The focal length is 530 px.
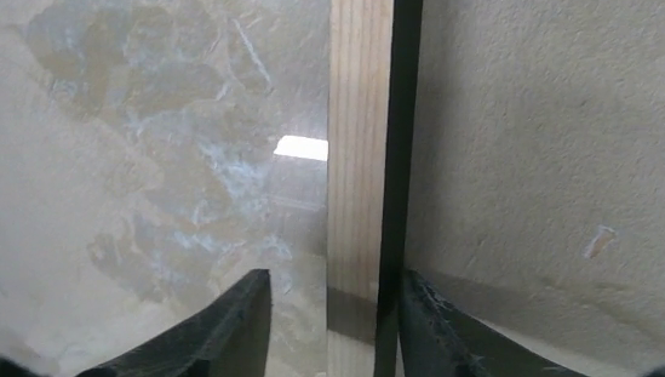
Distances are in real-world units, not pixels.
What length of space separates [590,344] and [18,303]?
250mm

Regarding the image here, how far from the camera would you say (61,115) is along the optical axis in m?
0.190

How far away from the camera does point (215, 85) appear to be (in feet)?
0.509

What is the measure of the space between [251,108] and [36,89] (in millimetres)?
92

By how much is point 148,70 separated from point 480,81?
4.00 inches

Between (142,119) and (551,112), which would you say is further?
(142,119)

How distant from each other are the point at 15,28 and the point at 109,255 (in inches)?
3.50

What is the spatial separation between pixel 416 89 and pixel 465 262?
0.049 meters

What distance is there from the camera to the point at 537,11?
0.111 m

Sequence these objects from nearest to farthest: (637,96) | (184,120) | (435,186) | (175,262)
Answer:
(637,96) < (435,186) < (184,120) < (175,262)

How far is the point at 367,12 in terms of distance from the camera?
11.3 cm

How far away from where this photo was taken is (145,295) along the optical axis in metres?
0.208

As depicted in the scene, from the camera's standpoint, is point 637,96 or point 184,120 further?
point 184,120

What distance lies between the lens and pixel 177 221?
18.4cm

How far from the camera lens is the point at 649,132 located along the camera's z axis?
0.364 ft

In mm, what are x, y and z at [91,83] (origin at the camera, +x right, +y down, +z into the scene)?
(-81, -35, 177)

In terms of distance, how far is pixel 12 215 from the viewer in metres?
0.228

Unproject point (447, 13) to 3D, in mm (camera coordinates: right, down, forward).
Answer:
(26, -40, 120)

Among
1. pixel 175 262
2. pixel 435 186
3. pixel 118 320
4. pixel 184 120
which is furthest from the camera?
pixel 118 320

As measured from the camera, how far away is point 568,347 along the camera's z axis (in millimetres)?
138

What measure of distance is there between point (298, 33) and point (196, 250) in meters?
0.087

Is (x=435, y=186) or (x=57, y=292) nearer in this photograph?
(x=435, y=186)

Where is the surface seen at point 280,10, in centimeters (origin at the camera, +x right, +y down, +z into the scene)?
(-1.4, -4.6, 13.7)
